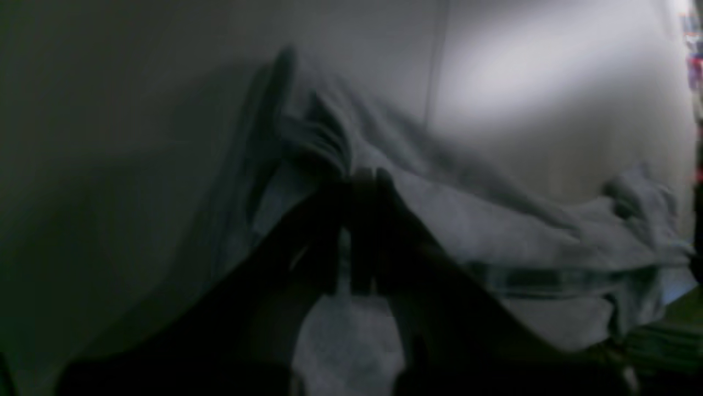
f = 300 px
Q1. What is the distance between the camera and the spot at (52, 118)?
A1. It's roughly 11.3 centimeters from the lens.

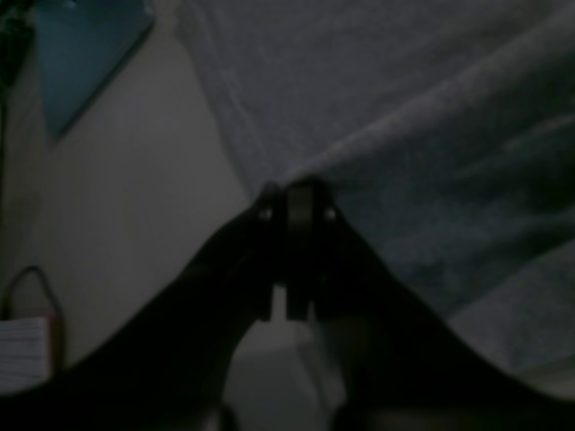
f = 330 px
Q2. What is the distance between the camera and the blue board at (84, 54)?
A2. It's roughly 37.8 centimeters from the lens.

